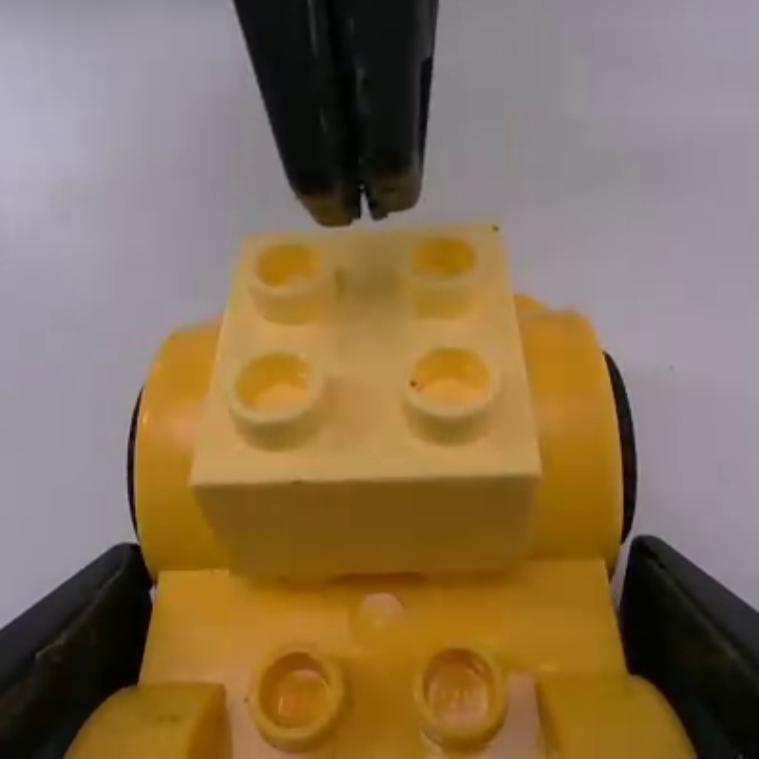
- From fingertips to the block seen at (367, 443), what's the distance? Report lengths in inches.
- about 1.3 in
